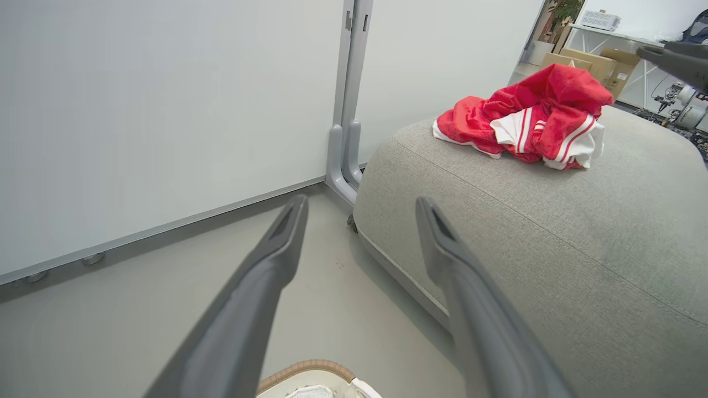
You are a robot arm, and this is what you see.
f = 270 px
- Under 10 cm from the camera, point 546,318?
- nope
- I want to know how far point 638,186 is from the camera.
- ~39.9 cm
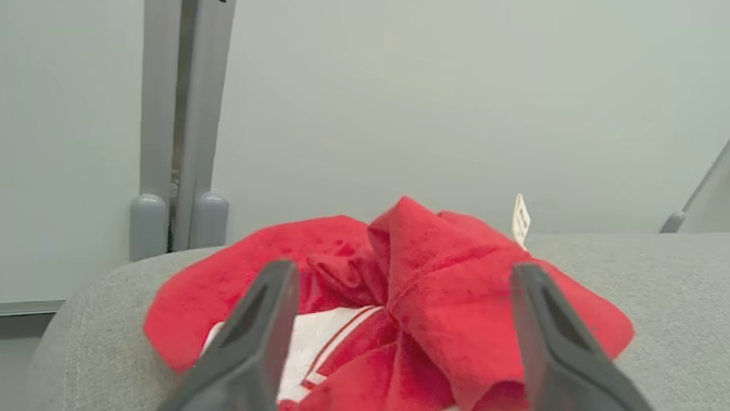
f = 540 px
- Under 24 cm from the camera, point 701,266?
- nope
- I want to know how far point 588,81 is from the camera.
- ~79.6 cm
